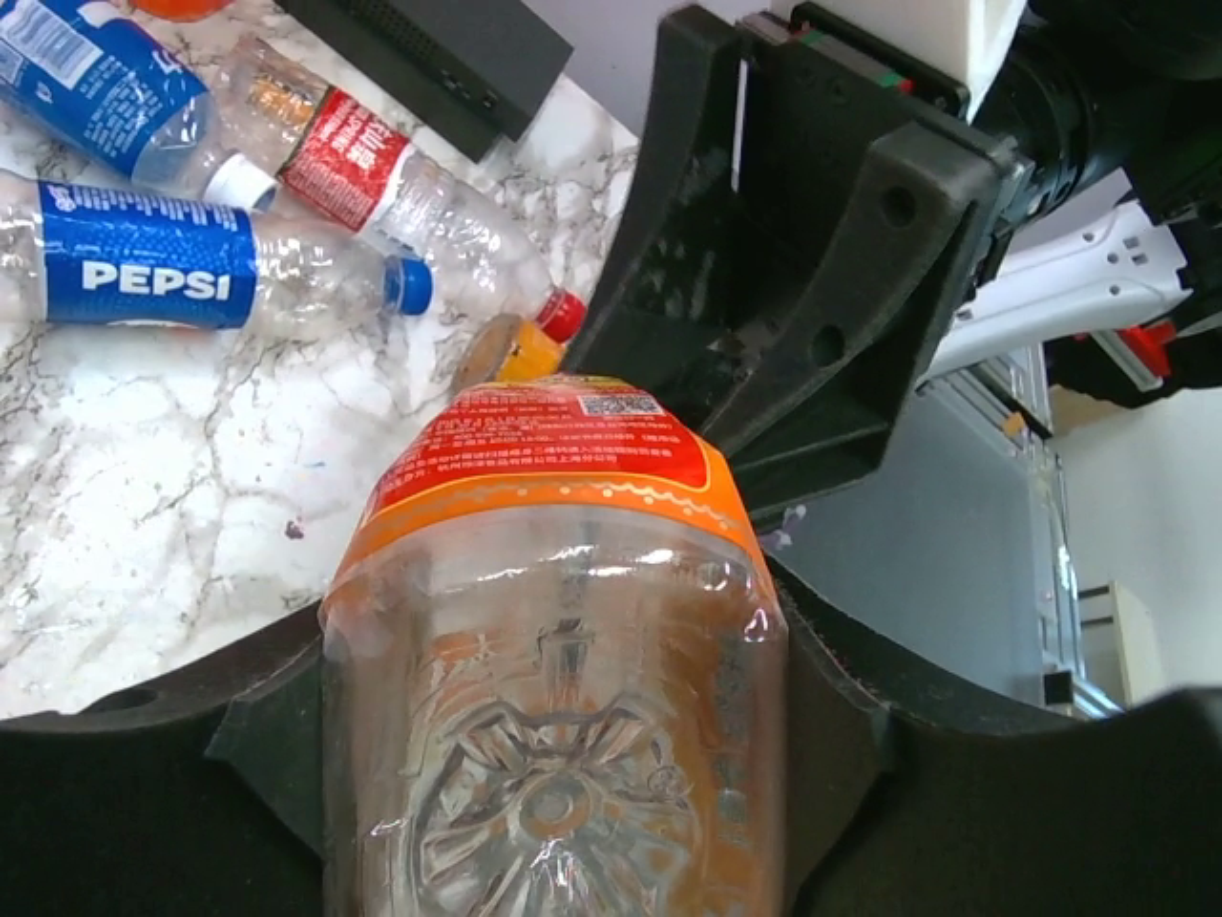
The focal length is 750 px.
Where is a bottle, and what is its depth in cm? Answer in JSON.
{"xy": [96, 256], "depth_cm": 29.3}
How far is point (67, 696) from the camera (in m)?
0.28
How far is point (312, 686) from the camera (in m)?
0.09
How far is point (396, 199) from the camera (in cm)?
39.9
